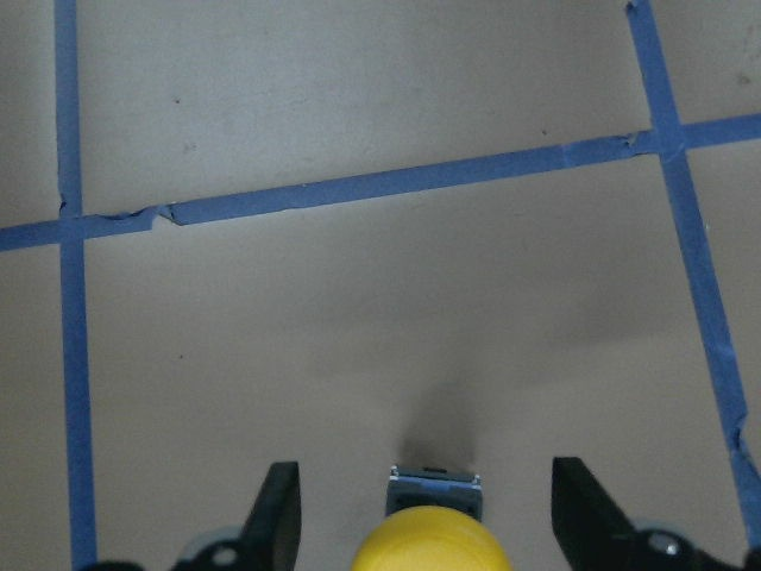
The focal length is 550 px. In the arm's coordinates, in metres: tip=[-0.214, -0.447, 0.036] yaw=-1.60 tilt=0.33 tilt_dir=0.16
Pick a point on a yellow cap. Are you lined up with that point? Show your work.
Yellow cap: pixel (431, 545)
Spot straight below the gripper: (423, 476)
Error right in the picture: about 0.002 m
Error up in the picture: about -0.010 m
Picture right, in the arm's axes = (cos(yaw), sin(yaw)) = (cos(-1.60), sin(-1.60)) = (-0.029, -1.000)
Picture up, in the arm's axes = (-sin(yaw), cos(yaw)) = (1.000, -0.029)
Move = error right * picture right + error up * picture up = 0.002 * (-0.029, -1.000) + (-0.010) * (1.000, -0.029) = (-0.010, -0.002) m
New position = tip + move = (-0.214, -0.447) + (-0.010, -0.002) = (-0.224, -0.449) m
Length of the move = sqrt((-0.010)^2 + (-0.002)^2) = 0.010 m
Lined up (within 0.02 m)? 0.010 < 0.02, so yes
